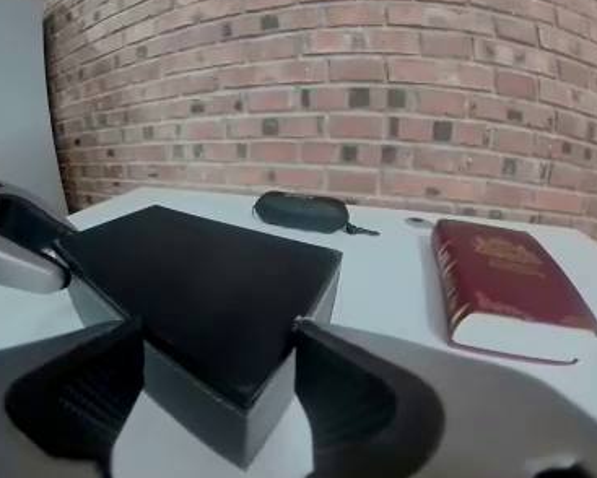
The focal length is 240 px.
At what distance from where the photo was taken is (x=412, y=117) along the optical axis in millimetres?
490

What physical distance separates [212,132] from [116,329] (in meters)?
0.587

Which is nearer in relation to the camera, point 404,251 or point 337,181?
point 404,251

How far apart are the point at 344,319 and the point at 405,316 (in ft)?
0.227

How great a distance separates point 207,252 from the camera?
0.442 ft

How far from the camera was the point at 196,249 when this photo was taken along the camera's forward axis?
13.7cm

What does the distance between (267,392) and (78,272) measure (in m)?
0.139

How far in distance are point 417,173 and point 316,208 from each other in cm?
28.1

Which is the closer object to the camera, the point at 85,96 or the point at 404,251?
the point at 404,251

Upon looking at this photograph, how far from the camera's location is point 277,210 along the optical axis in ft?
1.398

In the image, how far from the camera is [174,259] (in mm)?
126

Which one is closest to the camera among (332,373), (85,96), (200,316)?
(332,373)

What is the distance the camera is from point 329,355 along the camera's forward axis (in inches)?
3.12

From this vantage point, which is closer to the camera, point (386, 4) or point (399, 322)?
point (399, 322)

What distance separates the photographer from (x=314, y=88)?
0.483 metres

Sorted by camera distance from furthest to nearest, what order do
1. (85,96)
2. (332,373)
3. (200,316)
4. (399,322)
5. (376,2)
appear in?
1. (85,96)
2. (376,2)
3. (399,322)
4. (200,316)
5. (332,373)

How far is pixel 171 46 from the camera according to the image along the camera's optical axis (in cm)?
45.0

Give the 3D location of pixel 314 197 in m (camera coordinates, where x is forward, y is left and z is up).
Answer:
(0.424, -0.029, 0.070)

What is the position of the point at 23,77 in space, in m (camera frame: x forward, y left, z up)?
(0.353, 0.853, 0.523)

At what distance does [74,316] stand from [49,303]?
5.1cm

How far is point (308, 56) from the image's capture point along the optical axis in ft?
1.485

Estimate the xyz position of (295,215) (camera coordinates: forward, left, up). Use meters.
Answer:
(0.419, 0.005, 0.039)

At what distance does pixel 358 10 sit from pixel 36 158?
105.5 cm
